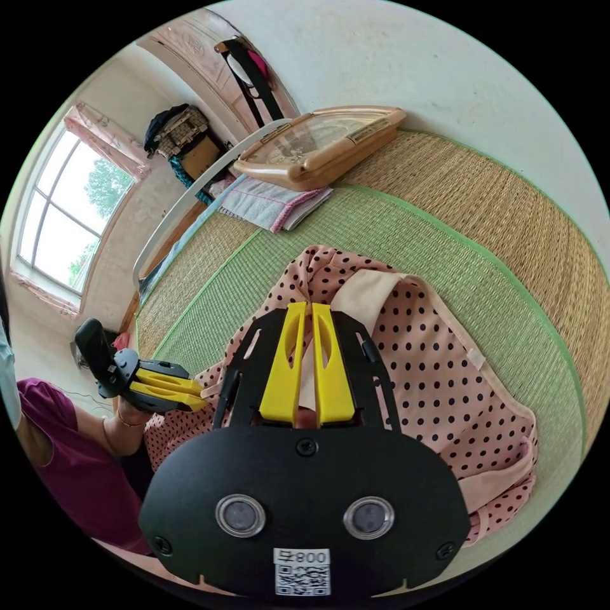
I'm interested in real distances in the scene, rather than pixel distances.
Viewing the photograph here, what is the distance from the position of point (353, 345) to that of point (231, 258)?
324 millimetres

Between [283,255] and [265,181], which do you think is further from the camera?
[265,181]

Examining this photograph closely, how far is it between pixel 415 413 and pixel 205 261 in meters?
0.485

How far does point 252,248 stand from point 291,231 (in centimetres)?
8.4

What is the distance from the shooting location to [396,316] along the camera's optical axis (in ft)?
0.569

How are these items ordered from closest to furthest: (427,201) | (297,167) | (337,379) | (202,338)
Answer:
(337,379)
(427,201)
(297,167)
(202,338)

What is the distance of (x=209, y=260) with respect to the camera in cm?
37.9

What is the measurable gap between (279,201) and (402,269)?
0.246m

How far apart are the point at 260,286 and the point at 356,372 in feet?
0.749

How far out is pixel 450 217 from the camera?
17.4cm

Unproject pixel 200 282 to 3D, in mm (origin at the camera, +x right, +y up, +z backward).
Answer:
(-246, 63, -364)

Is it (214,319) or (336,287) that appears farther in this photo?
(214,319)

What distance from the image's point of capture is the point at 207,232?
17.19 inches

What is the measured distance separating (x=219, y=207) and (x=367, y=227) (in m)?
0.462

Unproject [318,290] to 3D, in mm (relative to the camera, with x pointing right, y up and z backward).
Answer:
(12, 23, -204)

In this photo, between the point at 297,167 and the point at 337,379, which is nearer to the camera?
the point at 337,379

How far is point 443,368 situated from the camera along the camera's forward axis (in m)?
0.136

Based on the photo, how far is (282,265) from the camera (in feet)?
0.877

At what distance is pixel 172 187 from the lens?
5.431 ft

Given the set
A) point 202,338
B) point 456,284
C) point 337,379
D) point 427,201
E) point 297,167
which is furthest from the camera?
point 202,338

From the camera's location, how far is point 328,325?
3.90 inches

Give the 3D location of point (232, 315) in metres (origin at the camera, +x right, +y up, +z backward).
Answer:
(-0.125, -0.009, -0.281)

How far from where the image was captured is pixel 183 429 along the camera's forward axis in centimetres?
24.2
